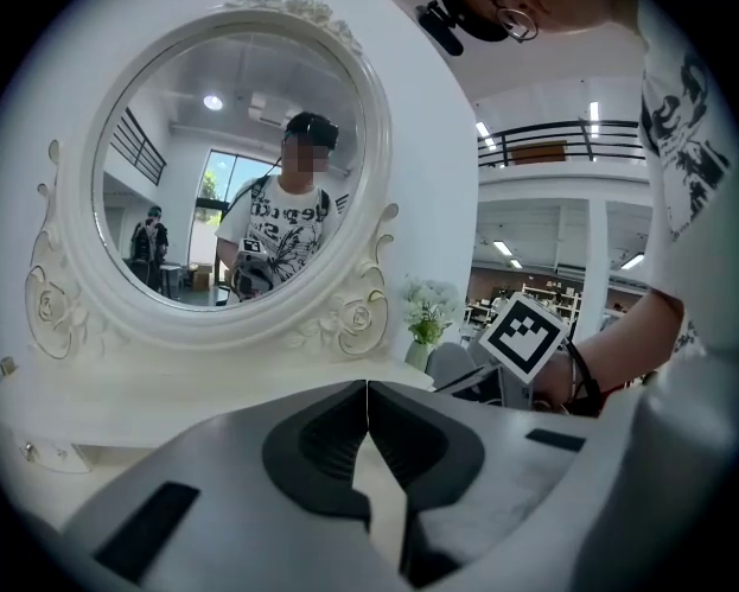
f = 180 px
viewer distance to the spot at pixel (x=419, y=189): 41.4 centimetres
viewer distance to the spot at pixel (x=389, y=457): 8.0 centimetres
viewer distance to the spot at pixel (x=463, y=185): 60.3 centimetres
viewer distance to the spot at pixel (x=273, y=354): 25.4 centimetres
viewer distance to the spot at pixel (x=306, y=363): 29.2 centimetres
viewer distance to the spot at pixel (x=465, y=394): 18.1 centimetres
